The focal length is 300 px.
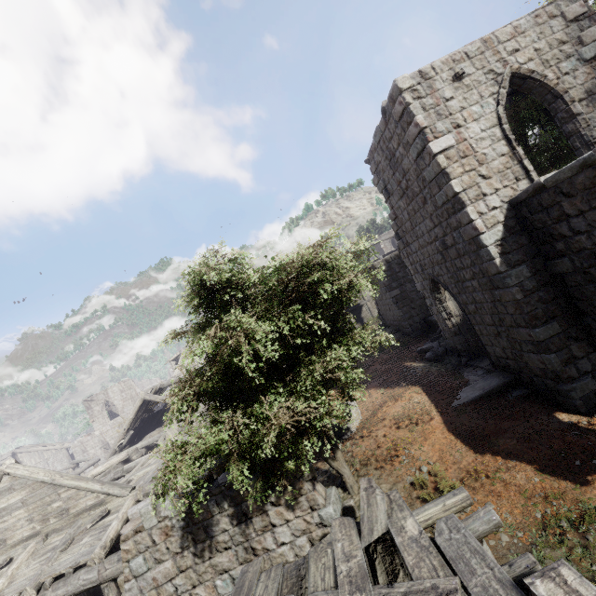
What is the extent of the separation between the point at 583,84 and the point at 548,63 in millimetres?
1107

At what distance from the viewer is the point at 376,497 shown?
222 inches

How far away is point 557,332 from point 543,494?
3.96 meters

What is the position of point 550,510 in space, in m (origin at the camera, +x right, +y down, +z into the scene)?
(5.10, 4.29, 6.01)

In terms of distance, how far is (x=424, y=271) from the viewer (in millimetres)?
12625

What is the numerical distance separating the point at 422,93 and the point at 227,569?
13263 millimetres

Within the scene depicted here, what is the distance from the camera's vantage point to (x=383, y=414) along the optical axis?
36.0ft

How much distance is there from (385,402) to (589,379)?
20.6ft

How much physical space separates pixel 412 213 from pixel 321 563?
10.6 metres

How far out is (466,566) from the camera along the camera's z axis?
3.61 metres

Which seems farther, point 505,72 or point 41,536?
point 41,536

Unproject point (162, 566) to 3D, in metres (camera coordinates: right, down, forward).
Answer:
(-3.14, 6.22, 6.90)

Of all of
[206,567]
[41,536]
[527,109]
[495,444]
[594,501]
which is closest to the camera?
[594,501]

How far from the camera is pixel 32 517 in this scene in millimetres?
11703

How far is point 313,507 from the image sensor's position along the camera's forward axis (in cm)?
689

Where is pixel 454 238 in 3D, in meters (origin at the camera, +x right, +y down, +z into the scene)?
(4.97, -1.87, 9.43)

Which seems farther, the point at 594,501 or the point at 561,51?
the point at 561,51

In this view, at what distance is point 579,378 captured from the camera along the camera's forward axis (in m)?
7.87

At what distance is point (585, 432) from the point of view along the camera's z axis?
7125 millimetres

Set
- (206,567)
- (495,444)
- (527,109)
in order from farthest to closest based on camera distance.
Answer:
(527,109) > (495,444) > (206,567)

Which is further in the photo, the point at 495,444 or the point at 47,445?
the point at 47,445

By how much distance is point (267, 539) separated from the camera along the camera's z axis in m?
6.92

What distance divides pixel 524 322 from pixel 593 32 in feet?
27.6
